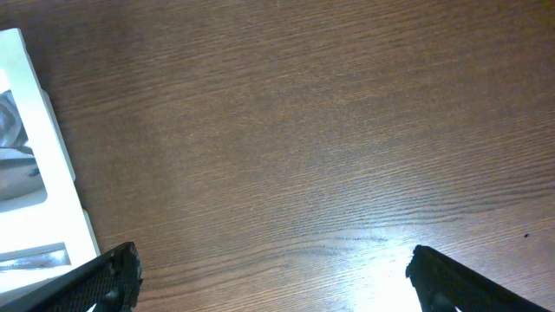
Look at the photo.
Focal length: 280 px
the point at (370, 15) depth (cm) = 25
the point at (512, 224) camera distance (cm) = 27
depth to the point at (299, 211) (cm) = 26
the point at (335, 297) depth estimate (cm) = 27
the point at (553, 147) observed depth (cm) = 26
